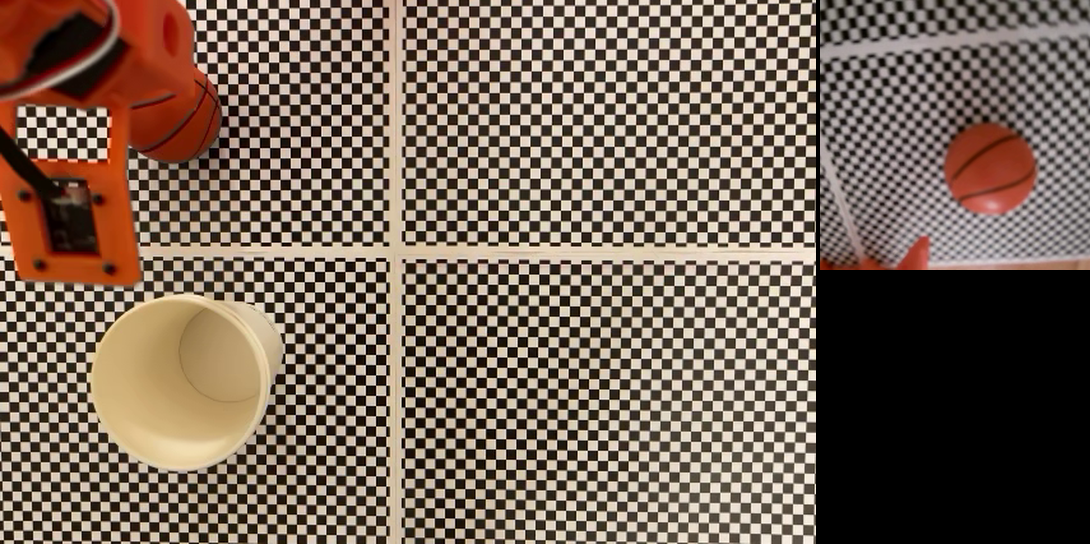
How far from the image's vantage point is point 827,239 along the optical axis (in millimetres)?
200

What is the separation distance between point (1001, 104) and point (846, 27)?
0.378 feet

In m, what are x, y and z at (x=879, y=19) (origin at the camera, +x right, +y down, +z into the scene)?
(-0.047, -0.073, 0.124)

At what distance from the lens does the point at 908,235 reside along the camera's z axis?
19.5 centimetres

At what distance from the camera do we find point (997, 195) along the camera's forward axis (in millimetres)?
111

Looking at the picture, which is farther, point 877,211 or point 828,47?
point 877,211

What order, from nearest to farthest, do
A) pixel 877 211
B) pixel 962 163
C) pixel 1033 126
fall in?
pixel 962 163 → pixel 1033 126 → pixel 877 211

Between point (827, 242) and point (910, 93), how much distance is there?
18.3 cm

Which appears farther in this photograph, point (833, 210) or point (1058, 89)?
point (833, 210)

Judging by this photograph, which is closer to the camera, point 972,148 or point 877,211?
point 972,148

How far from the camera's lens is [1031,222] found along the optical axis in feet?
0.613

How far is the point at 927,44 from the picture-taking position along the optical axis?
0.423 feet

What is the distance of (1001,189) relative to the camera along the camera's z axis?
0.110 m

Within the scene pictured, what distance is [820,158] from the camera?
16.3 centimetres

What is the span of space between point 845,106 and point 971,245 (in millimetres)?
176

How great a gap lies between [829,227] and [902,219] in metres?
0.075

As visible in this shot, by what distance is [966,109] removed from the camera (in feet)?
0.475

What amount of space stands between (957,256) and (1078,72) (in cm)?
20.4

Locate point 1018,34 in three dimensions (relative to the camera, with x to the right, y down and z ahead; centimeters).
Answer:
(4.1, -6.4, 12.7)

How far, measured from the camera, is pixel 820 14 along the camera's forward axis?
123 mm

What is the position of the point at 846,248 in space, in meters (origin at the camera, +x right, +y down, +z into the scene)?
(-0.115, 0.120, 0.203)

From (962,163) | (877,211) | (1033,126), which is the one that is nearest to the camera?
(962,163)

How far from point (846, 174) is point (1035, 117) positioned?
0.163 metres
